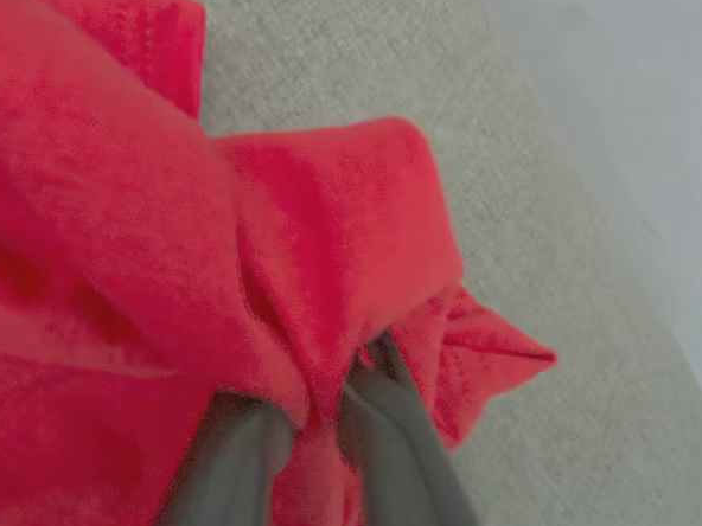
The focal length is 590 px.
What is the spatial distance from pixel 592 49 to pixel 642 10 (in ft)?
0.13

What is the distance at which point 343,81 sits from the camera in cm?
17.4

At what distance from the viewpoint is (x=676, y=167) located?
0.38 m

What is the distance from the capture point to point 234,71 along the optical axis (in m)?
0.15

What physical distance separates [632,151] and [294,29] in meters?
0.31

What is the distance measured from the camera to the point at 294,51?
164mm

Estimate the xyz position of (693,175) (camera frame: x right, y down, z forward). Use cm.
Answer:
(21.6, -5.6, 38.0)

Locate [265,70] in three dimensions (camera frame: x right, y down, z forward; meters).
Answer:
(-0.024, -0.053, 0.157)

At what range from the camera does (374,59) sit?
0.598 ft

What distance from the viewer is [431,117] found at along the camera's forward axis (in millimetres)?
195

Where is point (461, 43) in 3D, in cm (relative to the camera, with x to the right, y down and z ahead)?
(3.8, -7.7, 20.6)

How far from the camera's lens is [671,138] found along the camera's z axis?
37.2cm

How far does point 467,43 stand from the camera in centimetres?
20.8

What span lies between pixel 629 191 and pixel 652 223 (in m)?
0.03

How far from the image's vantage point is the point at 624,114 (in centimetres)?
38.0
